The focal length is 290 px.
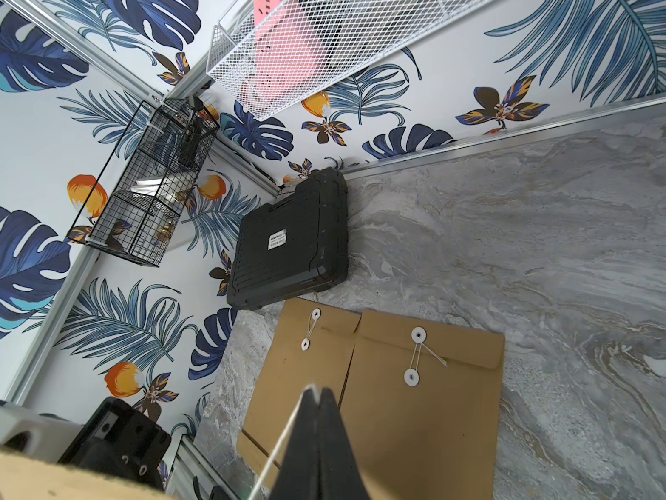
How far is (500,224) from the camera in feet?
1.580

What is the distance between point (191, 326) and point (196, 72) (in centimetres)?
59.8

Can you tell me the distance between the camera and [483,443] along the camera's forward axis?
38.7 centimetres

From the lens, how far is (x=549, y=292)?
0.407m

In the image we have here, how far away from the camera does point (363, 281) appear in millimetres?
607

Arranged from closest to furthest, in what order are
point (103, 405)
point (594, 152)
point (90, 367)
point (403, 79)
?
point (103, 405) → point (594, 152) → point (403, 79) → point (90, 367)

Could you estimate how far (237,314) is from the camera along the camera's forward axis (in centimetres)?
83.9

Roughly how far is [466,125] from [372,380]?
1.612ft

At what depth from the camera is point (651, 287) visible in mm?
351

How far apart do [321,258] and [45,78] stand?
2.227 ft

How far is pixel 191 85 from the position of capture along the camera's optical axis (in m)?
0.602

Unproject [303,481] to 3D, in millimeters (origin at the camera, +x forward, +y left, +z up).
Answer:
(61, 6, -45)

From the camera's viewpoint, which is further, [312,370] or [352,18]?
[312,370]

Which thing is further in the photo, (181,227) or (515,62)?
(181,227)

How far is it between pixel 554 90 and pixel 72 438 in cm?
71.6

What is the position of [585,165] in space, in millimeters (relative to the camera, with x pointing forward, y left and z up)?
(440, -374, 117)

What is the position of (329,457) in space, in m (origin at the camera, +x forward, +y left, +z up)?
(0.067, 0.001, -0.044)

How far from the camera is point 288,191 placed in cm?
97.2

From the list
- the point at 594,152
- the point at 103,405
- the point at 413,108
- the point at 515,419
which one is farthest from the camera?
the point at 413,108

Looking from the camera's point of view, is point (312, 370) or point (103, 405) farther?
point (312, 370)

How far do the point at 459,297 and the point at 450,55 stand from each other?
36.1 centimetres

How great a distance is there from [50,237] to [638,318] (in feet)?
3.196

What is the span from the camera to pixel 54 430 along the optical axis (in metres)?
0.198
